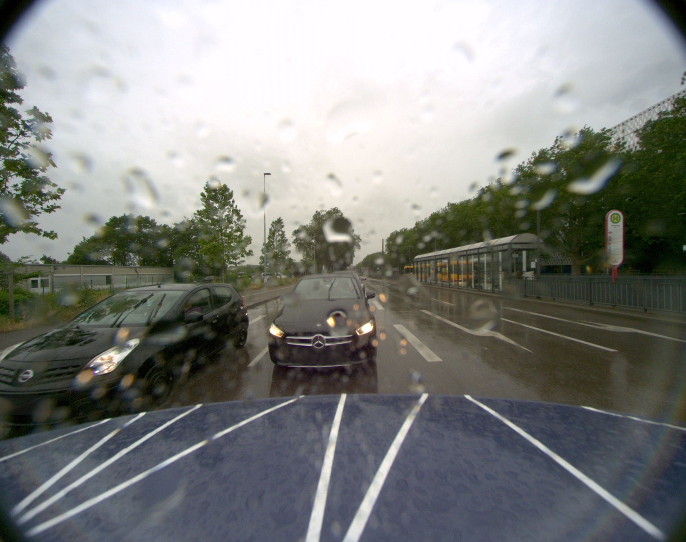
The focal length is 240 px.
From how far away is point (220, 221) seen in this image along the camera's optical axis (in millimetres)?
17929

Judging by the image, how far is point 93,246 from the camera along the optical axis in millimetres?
53856

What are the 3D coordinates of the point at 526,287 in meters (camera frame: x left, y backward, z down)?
(-8.31, -11.02, 0.62)

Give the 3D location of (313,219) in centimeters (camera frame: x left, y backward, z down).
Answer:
(784, -6098, -1368)

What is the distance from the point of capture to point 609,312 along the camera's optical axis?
747cm

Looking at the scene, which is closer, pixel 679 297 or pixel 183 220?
pixel 679 297

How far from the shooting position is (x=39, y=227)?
307 inches

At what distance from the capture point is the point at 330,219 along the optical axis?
205 feet

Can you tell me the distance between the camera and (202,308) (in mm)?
4220

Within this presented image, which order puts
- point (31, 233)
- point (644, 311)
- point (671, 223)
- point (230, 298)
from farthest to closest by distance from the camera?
1. point (671, 223)
2. point (31, 233)
3. point (644, 311)
4. point (230, 298)

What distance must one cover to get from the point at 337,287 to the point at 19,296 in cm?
2371

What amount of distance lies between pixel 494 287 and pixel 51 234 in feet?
62.3

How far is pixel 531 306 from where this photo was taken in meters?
9.79

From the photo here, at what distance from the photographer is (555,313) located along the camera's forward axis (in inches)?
331

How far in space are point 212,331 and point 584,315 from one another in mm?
10609

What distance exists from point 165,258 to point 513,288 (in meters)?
67.0

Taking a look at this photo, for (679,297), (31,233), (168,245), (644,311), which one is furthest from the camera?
(168,245)

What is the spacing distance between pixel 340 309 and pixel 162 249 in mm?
67048

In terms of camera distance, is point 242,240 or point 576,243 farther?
point 576,243

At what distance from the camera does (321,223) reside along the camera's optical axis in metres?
55.5

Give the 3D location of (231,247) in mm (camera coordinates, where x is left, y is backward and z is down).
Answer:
(8512, -18223, -1975)

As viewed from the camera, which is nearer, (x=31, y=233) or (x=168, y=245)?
(x=31, y=233)

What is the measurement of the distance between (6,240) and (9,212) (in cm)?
185
